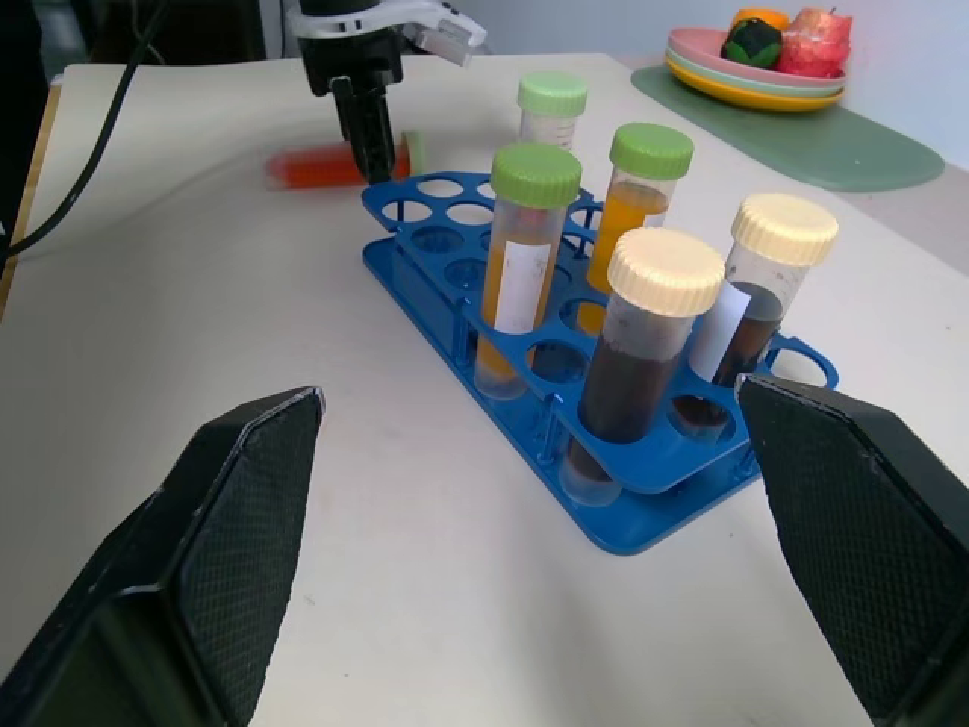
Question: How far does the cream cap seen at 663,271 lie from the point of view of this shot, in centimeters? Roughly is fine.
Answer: Maybe 17 centimeters.

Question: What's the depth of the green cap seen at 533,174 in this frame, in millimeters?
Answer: Looks like 216 millimeters.

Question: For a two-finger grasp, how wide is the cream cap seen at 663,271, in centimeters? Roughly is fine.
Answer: That'd be about 3 centimeters.

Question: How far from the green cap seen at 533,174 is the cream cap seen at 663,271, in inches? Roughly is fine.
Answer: I get 3 inches.

